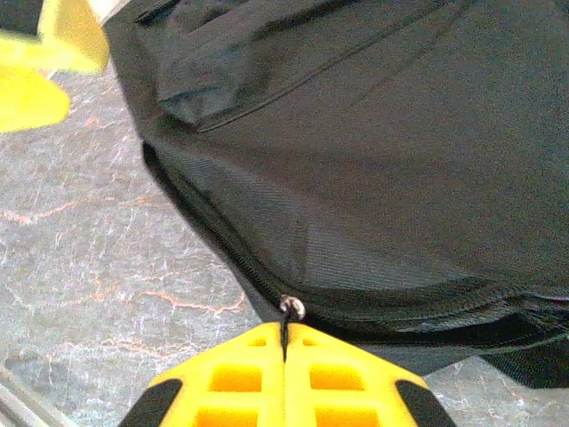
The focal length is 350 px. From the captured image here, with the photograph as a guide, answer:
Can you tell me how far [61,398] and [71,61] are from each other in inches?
10.73

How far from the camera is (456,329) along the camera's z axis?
0.127m

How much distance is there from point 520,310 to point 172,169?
0.549ft

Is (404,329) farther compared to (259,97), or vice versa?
(259,97)

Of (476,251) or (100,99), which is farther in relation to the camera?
(100,99)

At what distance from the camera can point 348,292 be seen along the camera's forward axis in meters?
0.132

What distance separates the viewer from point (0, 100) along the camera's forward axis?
0.172m

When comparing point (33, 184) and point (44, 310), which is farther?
point (33, 184)

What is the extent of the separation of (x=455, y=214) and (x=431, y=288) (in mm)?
41

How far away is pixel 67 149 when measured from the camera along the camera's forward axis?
44.7 cm

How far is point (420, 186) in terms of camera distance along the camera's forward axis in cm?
16.1

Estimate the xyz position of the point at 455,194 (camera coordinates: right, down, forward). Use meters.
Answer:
(0.075, -0.007, 0.155)

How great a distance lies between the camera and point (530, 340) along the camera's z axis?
0.128 m

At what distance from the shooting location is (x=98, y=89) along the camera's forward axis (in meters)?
0.498

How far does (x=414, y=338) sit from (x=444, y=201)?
0.203 ft

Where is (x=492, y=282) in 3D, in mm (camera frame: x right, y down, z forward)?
(73, 26, 124)

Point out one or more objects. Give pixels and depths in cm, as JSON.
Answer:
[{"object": "bag", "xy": [373, 133], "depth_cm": 18.4}]

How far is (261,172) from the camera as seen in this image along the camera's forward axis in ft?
0.541
